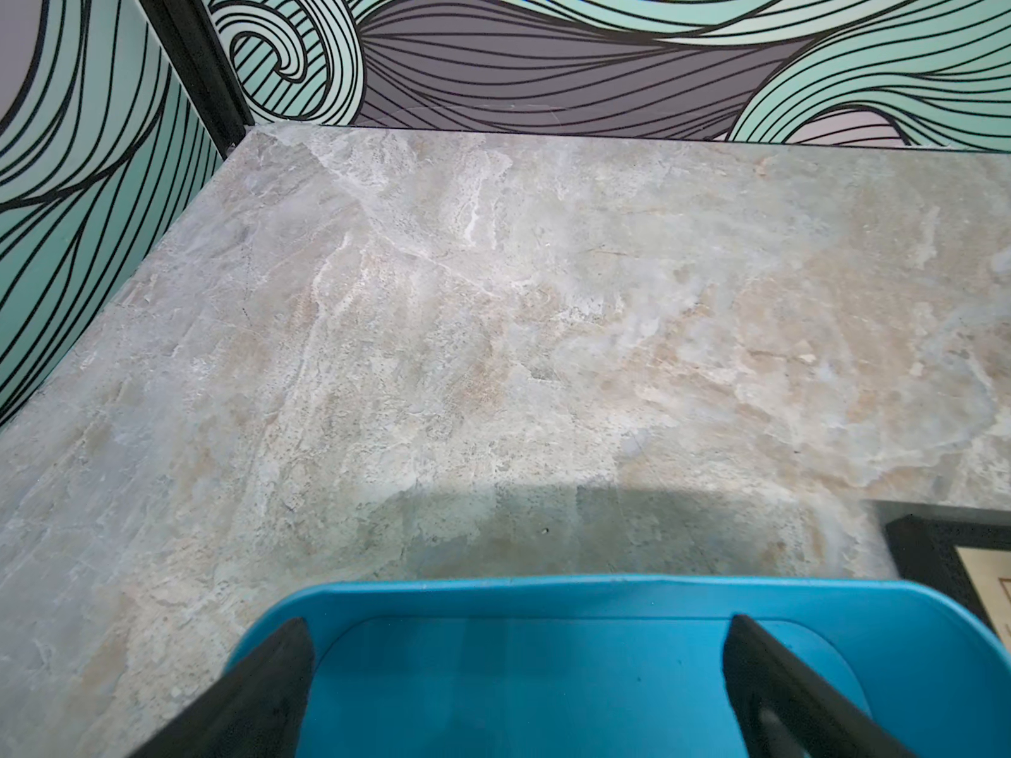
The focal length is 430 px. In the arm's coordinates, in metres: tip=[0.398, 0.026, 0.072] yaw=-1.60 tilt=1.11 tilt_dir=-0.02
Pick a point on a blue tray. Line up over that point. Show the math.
Blue tray: at (565, 664)
Where the gripper would land: (516, 670)
Offset right in the image ≈ 0.017 m
Offset up in the image ≈ 0.001 m
Image right, in the arm's axes = (cos(yaw), sin(yaw)) = (cos(-1.60), sin(-1.60)) = (-0.029, -1.000)
Image up, in the arm's axes = (-sin(yaw), cos(yaw)) = (1.000, -0.029)
Move = offset right × image right + offset up × image up = 0.017 × (-0.029, -1.000) + 0.001 × (1.000, -0.029) = (0.001, -0.017) m
Target = tip + move = (0.398, 0.026) + (0.001, -0.017) = (0.399, 0.009) m
Length of the move = √(0.001² + (-0.017)²) = 0.017 m
Already lined up (within 0.02 m)? 0.017 < 0.02, so yes
